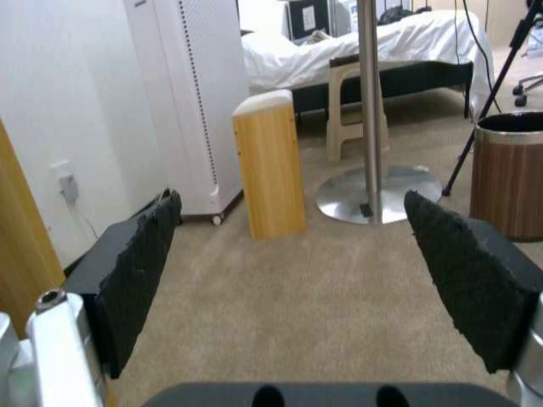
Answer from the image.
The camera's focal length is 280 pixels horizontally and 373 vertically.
Please determine whether the wooden stool at (270, 164) is closer to the camera than the brown bin at (509, 174).
No.

What depth does the camera see the surface at (280, 141) at? Round it.
40 inches.

Between the surface at (280, 141) and the wooden stool at (270, 164), what's the distance? Round it.
3 inches.

At what distance from the camera does the surface at (427, 34) appear? Round it.
69 inches.

Estimate how far from the lens the surface at (256, 192) is. Round it.
42 inches.

Who's closer to the camera, the surface at (404, 49) or the surface at (281, 269)?
The surface at (281, 269).

Compared to the surface at (426, 241), how much farther from the lens is the surface at (259, 359)? Round it.
22 inches.

